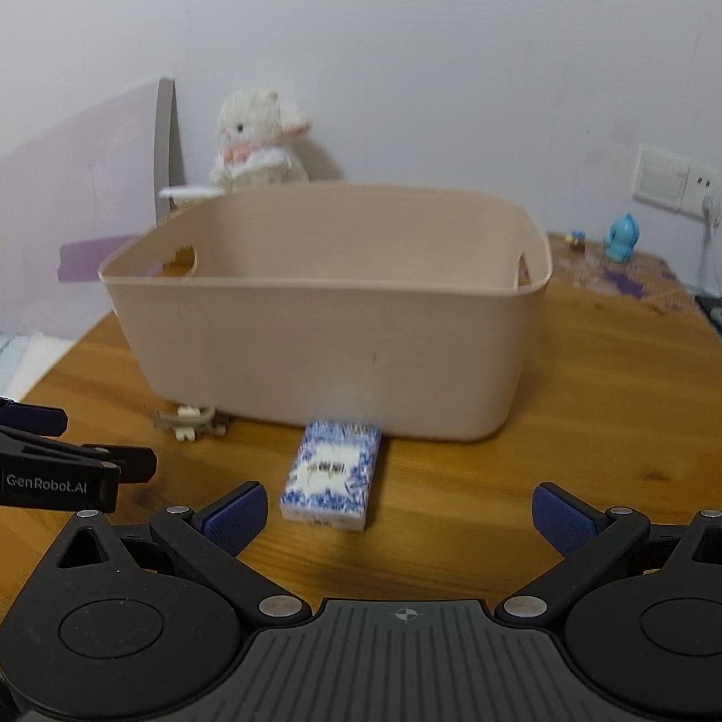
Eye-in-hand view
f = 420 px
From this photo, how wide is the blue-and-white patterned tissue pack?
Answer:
About 45 millimetres.
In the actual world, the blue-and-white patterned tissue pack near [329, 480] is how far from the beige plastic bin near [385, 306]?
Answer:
About 96 millimetres.
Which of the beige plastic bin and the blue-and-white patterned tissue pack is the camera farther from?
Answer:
The blue-and-white patterned tissue pack.
